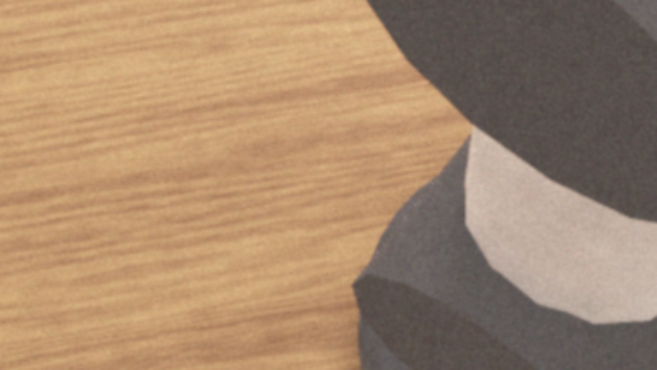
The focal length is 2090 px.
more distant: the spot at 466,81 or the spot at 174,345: spot at 174,345
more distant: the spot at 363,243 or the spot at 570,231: spot at 363,243
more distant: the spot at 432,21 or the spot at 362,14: spot at 362,14
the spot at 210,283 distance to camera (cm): 82
